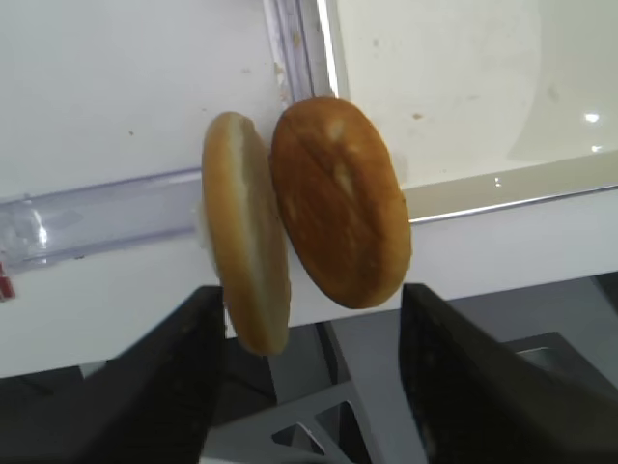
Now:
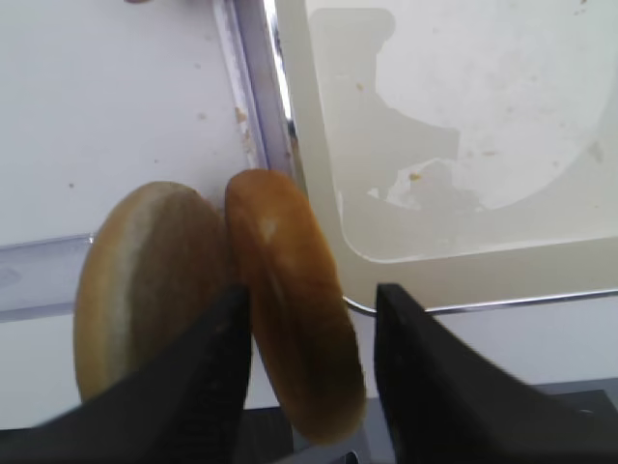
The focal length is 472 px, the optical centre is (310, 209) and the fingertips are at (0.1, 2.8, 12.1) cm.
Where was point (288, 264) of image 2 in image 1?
[356, 151]
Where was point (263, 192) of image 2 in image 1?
[326, 107]
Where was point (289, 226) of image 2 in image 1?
[353, 126]
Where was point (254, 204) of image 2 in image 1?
[320, 115]
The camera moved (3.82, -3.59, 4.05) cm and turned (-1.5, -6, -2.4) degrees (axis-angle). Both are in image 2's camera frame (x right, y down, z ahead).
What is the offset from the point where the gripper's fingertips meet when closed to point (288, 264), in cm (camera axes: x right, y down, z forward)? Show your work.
In image 1: (356, 151)
Lens distortion: small
With the camera's turn undone = (356, 151) rotated by (1.5, 6, 2.4) degrees = (410, 140)
Parallax in y = 140 - 264 = -124 px
Pixels from centre = 140 - 209 = -69 px
Depth = (focal length * move down - pixels from centre * move ahead) / parallax = (472 * (-3.59) - (-69) * 4.05) / (-124) = (-1694.48 - (-279.45)) / (-124) = -1415.03 / (-124) = 11.4 cm
Right of the camera = (x - centre x) * depth / focal length = (288 - 310) * 11.4 / 472 = -0.5 cm
Down from the camera = (y - centre y) * depth / focal length = (264 - 209) * 11.4 / 472 = 1.3 cm
From the fingertips = (right, down, depth) - fingertips = (-0.5, 1.3, 11.4) - (0.1, 2.8, 12.1) = (-0.6, -1.5, -0.7) cm
Is that point where the fingertips would close? maybe
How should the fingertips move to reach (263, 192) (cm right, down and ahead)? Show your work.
In image 1: (326, 107)
Lens distortion: small
With the camera's turn undone = (326, 107) rotated by (1.5, 6, 2.4) degrees = (381, 95)
Parallax in x = 381 - 263 = 118 px
Pixels from centre = 381 - 310 = 71 px
Depth = (focal length * move right - pixels from centre * move ahead) / parallax = (472 * 3.82 - 71 * 4.05) / 118 = (1803.04 - 287.55) / 118 = 1515.49 / 118 = 12.8 cm
Right of the camera = (x - centre x) * depth / focal length = (263 - 310) * 12.8 / 472 = -1.3 cm
Down from the camera = (y - centre y) * depth / focal length = (192 - 209) * 12.8 / 472 = -0.5 cm
From the fingertips = (right, down, depth) - fingertips = (-1.3, -0.5, 12.8) - (0.1, 2.8, 12.1) = (-1.4, -3.3, 0.7) cm
Is that point where the fingertips would close? no
